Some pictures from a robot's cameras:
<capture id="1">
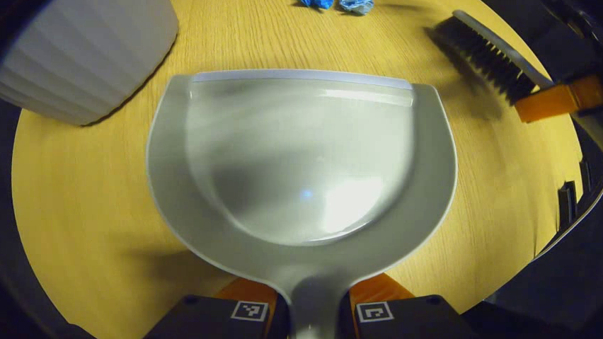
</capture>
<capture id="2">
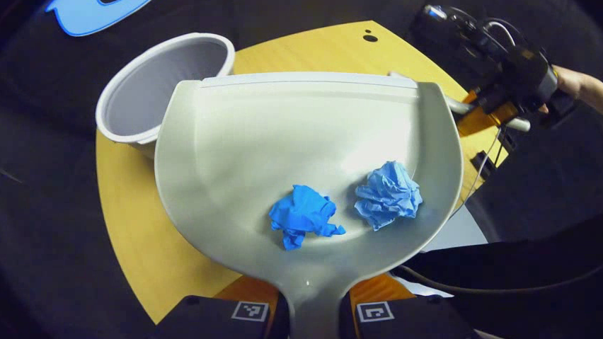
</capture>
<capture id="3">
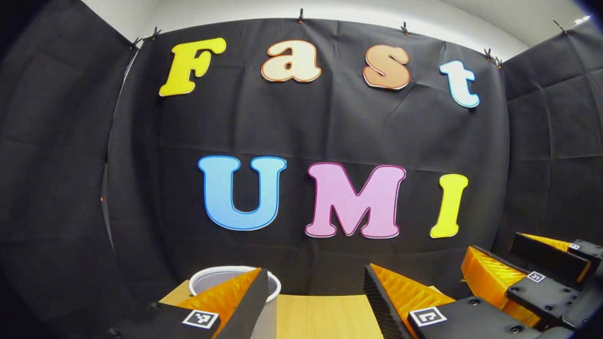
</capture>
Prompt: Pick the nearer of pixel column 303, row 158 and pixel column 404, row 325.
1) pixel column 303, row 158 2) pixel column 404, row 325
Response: 2

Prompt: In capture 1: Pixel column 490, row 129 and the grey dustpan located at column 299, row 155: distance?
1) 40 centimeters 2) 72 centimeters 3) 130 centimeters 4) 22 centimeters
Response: 4

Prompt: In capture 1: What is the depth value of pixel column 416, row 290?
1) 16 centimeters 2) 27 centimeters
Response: 1

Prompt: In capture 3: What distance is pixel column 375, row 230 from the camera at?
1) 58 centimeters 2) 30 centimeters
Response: 1

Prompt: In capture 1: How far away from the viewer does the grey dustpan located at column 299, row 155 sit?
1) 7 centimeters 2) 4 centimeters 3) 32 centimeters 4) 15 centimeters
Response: 4

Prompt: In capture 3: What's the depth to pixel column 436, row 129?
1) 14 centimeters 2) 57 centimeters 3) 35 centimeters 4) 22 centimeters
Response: 2

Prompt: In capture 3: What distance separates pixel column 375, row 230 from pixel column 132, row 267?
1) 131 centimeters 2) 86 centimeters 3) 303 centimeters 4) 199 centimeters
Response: 2

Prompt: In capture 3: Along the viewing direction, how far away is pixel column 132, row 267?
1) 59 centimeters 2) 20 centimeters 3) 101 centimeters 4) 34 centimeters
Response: 1

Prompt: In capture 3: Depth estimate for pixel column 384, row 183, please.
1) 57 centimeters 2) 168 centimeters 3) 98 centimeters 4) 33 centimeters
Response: 1

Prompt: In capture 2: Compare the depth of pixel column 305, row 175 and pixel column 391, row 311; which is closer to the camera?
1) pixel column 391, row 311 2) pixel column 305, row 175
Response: 1

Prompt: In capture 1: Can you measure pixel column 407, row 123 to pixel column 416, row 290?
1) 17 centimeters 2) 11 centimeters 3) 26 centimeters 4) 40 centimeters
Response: 1

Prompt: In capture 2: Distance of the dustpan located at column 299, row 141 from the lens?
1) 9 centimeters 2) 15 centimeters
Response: 2

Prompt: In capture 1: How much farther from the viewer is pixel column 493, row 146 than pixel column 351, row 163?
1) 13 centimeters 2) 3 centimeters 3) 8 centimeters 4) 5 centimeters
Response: 2

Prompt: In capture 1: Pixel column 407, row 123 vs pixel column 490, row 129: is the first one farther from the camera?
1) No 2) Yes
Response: 1

